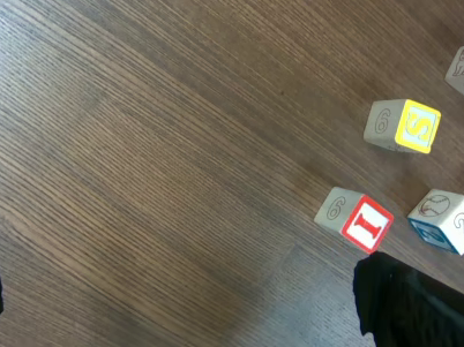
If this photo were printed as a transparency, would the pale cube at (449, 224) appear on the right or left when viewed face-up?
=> Right.
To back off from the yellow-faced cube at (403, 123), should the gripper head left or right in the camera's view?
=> Left.
